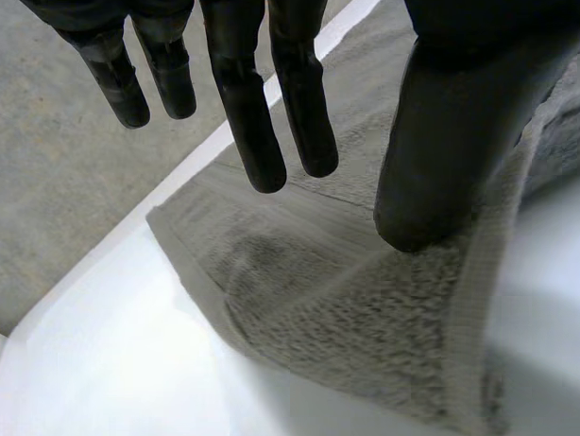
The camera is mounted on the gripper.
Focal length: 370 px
(1) The point at [100, 138] — depth, in centimetres? Round it. Don't use digits.
Solution: fifty-eight centimetres
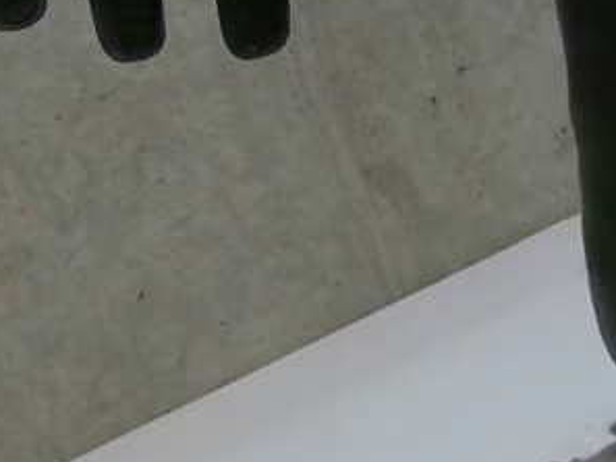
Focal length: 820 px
(2) The point at [521, 23] — depth, in centimetres? Round it. Don't use digits.
Solution: seventy-seven centimetres
